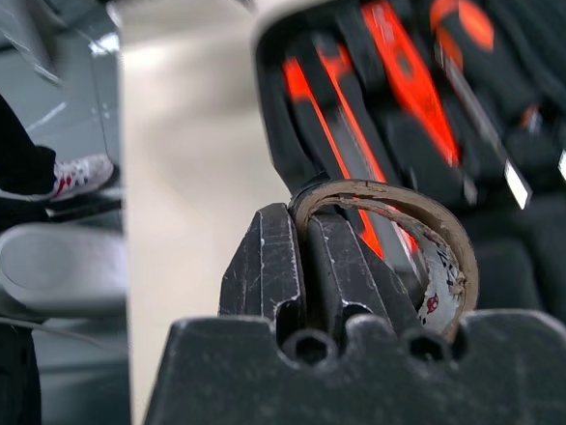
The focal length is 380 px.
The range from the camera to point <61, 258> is 35 centimeters.
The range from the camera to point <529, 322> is 5 centimeters.
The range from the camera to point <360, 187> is 9 centimeters.
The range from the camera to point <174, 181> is 21 centimeters.
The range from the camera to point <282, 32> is 22 centimeters.
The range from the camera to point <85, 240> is 37 centimeters.
